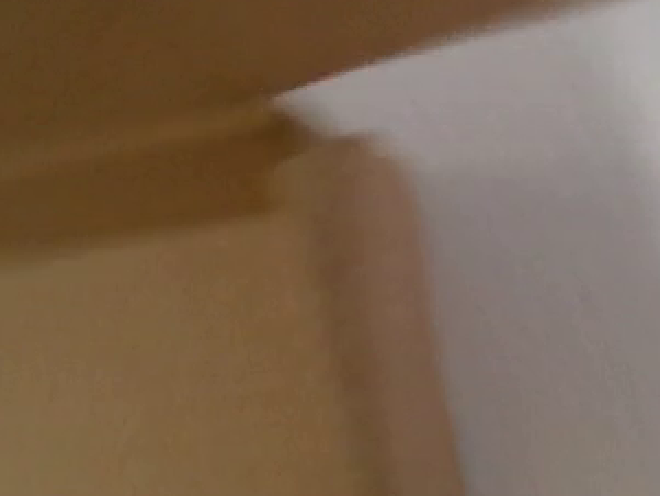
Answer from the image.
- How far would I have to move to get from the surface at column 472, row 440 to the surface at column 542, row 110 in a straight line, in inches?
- 1.6in
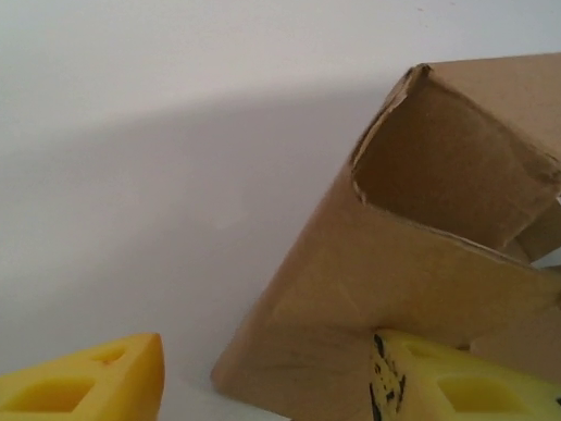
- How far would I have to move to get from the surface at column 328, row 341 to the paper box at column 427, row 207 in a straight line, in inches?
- 1.6in
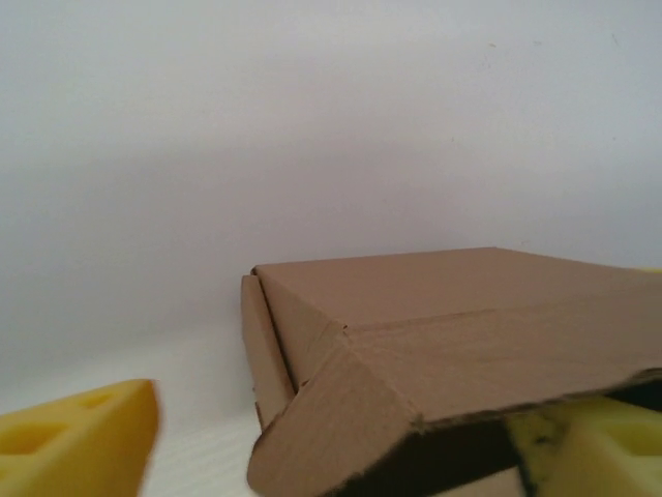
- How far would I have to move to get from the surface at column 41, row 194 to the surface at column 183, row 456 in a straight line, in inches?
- 5.3in
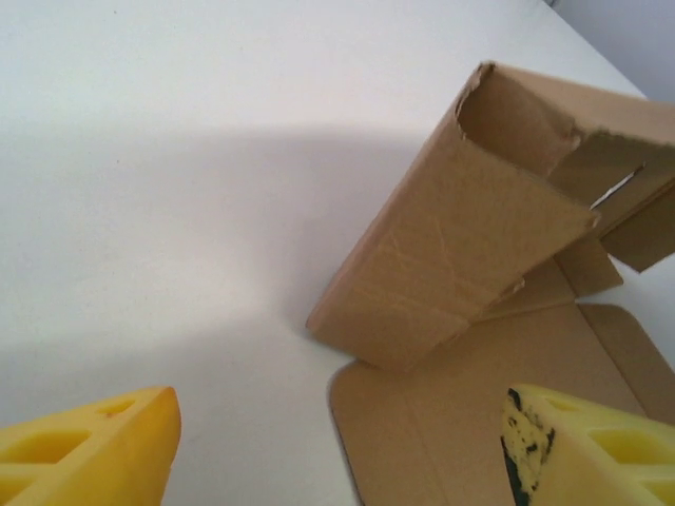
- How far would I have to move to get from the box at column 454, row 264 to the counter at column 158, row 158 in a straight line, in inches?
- 5.5in
